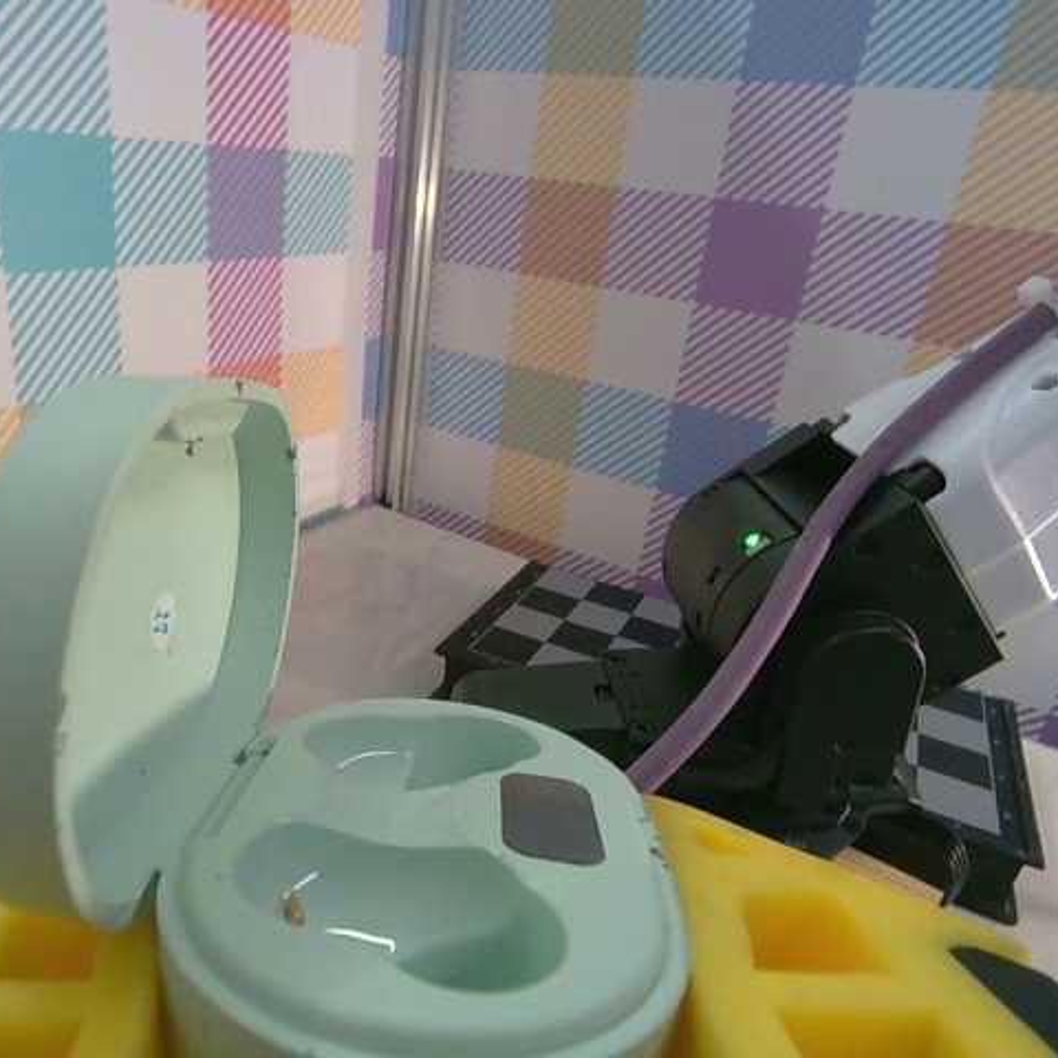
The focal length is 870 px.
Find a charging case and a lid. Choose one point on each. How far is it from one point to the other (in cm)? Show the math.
Charging case: pixel (411, 904), depth ~ 6.7 cm
Lid: pixel (113, 640), depth ~ 7.8 cm
Gap across the image ~ 3.3 cm
Depth gap = 7.8 - 6.7 = 1.1 cm
Straight-line distance = sqrt(gap across the image**2 + depth gap**2) = sqrt(3.3**2 + 1.1**2) = 3.5 cm
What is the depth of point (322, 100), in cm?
74.9
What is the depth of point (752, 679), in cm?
23.0
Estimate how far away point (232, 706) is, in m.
0.097
